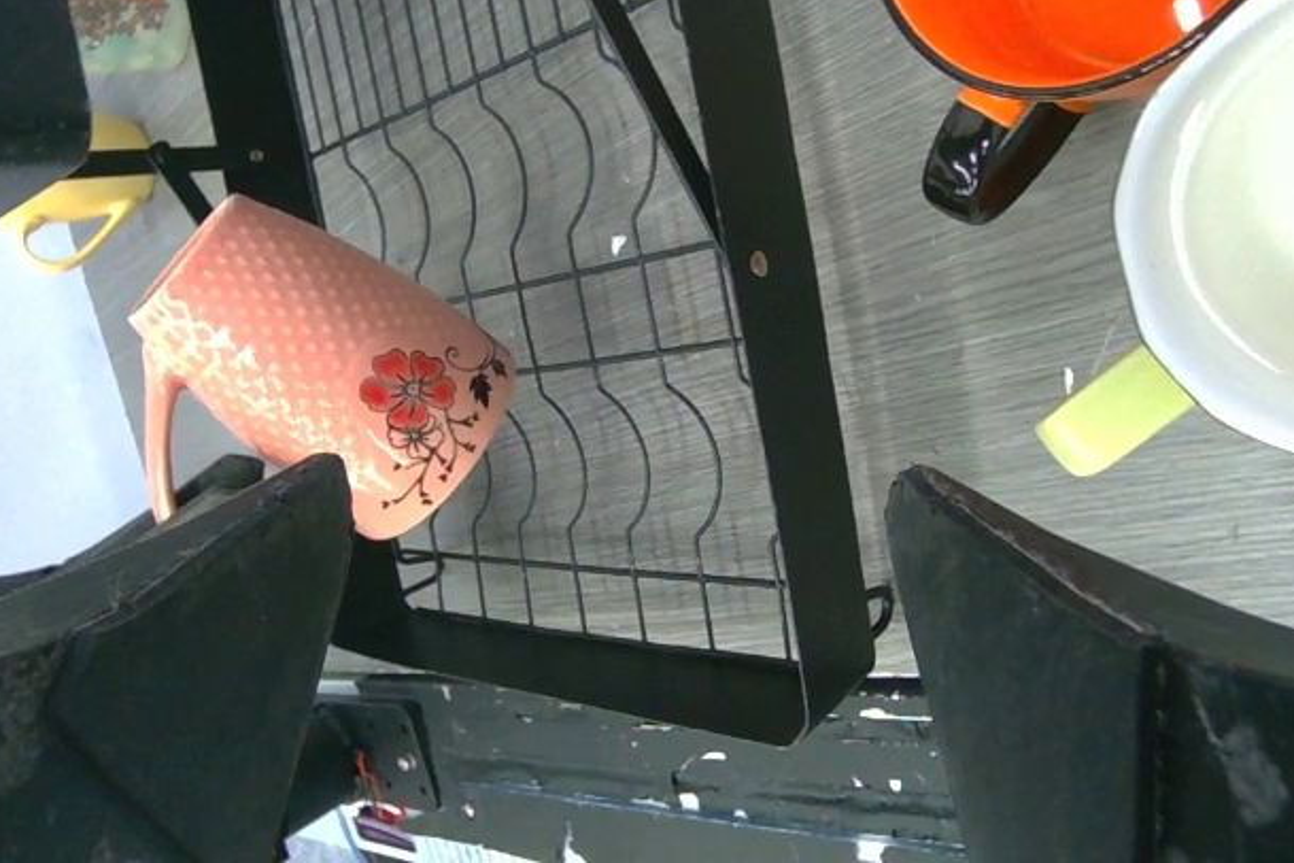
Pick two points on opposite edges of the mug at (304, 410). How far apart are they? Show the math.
Actual size ≈ 10.7 cm
Endpoints: (134, 312), (449, 494)
Apparent size = √((449 - 134)² + (494 - 312)²) = 364 px
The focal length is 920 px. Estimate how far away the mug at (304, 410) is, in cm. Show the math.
Distance from the camera = focal length · actual size / apparent size = 920 · 10.7 / 364 = 27.0 cm
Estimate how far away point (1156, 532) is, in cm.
27.3
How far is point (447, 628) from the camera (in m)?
0.467
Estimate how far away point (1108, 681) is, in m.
0.080
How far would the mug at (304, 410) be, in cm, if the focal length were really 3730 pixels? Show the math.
Distance from the camera = focal length · actual size / apparent size = 3730 · 10.7 / 364 = 109.6 cm
